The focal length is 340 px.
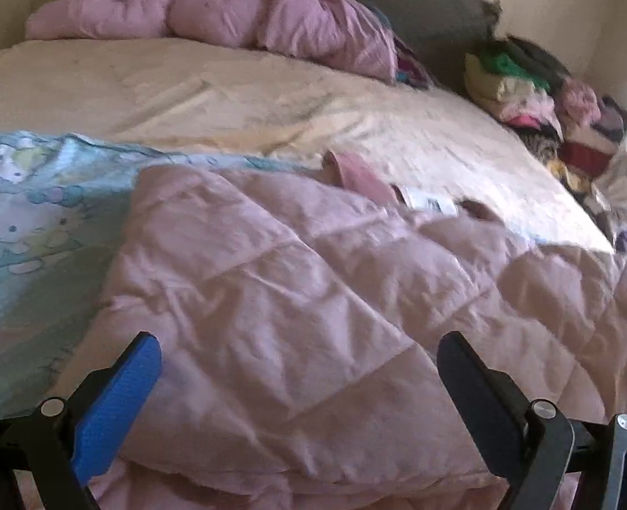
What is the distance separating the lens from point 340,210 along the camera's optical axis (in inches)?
8.29

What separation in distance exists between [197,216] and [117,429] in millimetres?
128

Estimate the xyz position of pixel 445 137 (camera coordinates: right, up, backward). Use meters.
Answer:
(0.325, 0.283, -0.758)

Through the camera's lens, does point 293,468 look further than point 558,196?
No

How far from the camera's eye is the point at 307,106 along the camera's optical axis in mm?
605

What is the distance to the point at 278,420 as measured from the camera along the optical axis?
117mm

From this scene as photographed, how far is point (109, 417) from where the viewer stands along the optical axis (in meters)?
0.069

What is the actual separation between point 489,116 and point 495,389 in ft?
5.122

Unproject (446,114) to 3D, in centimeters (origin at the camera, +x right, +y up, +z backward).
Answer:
(44.3, 45.7, -99.8)

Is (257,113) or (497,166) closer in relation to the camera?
(257,113)

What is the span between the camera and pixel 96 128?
0.370 m

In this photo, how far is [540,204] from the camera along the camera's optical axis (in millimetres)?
641

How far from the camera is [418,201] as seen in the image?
1.096 ft

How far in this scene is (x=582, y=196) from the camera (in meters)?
1.339

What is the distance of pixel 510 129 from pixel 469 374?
1614 mm

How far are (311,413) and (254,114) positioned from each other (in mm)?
498

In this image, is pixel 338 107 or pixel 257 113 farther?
pixel 338 107
